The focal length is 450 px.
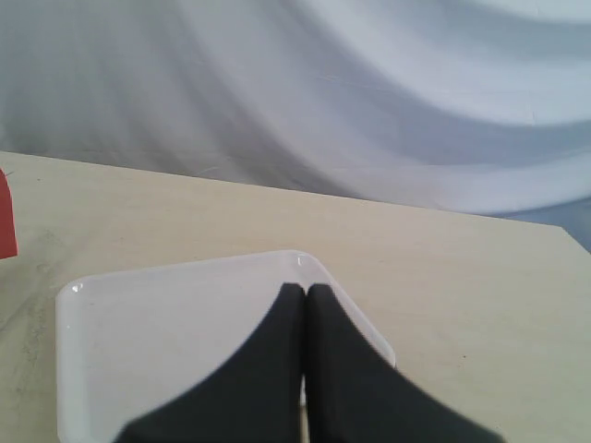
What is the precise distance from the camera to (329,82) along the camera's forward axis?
108.9 cm

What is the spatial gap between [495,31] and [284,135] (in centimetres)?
54.5

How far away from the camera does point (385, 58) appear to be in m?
1.070

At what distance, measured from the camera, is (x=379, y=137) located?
1173mm

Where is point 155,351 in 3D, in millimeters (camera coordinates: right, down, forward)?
(-115, 123, 379)

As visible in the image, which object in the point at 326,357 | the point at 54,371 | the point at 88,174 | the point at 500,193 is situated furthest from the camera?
the point at 500,193

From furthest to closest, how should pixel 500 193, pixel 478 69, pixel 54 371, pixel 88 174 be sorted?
pixel 500 193 > pixel 478 69 > pixel 88 174 > pixel 54 371

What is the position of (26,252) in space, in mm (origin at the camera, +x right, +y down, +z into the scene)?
(-276, 51, 474)

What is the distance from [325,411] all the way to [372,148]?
115.3 cm

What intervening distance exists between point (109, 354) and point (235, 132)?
0.822m

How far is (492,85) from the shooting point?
3.703 ft

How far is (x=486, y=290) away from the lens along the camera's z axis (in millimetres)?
530

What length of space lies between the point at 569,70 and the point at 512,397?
1011 mm

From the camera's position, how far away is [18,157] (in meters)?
0.672

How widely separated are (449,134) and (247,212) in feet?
2.493

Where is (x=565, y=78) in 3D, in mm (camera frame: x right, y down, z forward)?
(671, -307, 1137)

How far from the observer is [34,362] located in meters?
0.353

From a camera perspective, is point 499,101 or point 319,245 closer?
point 319,245

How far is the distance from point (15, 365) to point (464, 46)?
3.504 ft

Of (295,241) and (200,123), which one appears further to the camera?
(200,123)

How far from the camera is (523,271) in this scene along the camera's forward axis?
22.79 inches

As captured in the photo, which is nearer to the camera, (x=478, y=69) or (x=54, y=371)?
(x=54, y=371)

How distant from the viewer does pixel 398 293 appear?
0.501 meters
